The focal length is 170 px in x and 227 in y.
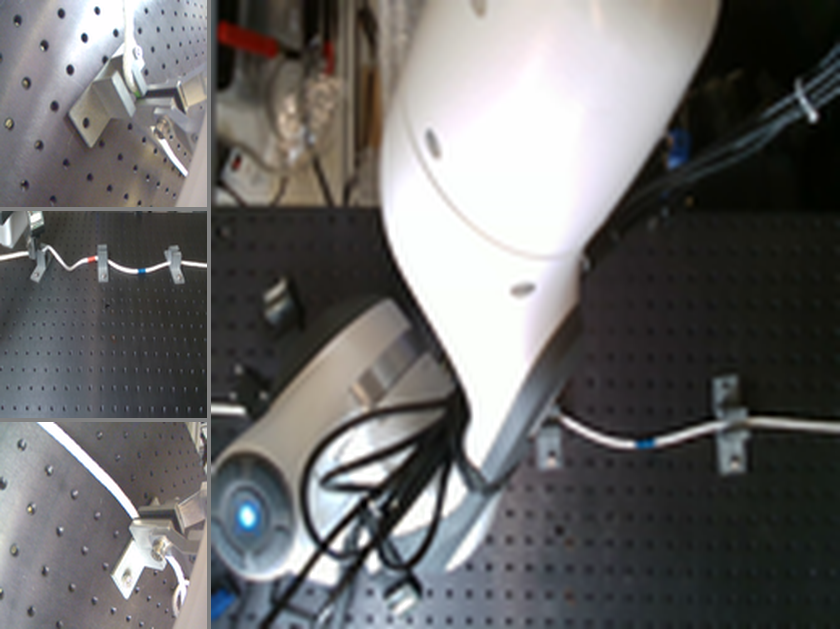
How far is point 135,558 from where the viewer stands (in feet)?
0.550

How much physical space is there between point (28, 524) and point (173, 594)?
205 millimetres

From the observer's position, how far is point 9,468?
0.101 m

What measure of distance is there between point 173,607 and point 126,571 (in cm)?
11.2

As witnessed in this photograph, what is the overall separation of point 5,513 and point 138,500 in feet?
0.419

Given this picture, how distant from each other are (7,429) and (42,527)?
0.192ft

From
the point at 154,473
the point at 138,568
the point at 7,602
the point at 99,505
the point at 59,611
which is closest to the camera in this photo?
the point at 7,602

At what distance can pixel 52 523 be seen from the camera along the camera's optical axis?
0.394 feet

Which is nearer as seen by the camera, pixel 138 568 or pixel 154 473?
pixel 138 568

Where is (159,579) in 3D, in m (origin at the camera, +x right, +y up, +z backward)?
(0.071, -0.051, -0.200)

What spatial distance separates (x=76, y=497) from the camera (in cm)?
13.3

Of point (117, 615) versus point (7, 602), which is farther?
point (117, 615)

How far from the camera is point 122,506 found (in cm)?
16.2

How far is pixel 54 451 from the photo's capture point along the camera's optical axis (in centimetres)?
12.1

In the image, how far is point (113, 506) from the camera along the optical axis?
0.511 feet

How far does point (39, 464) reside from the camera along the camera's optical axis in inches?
4.49

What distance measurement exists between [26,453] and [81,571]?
0.080 m

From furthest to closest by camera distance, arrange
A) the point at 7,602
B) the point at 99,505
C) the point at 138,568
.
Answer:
the point at 138,568 > the point at 99,505 > the point at 7,602

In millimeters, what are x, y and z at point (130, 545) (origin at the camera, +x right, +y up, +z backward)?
(27, -15, -163)

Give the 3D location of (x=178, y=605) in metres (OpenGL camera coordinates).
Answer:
(0.119, -0.094, -0.235)

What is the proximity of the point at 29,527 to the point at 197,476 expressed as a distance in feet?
0.992

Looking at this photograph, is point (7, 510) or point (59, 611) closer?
point (7, 510)

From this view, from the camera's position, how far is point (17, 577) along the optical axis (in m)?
0.104
